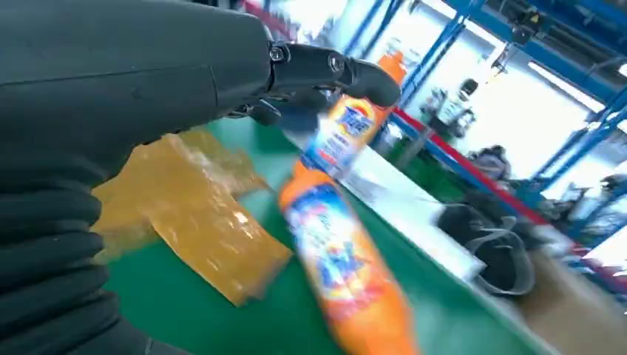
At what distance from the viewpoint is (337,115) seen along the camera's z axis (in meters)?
0.54

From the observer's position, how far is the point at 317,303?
37.2 centimetres

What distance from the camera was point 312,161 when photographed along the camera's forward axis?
1.859ft
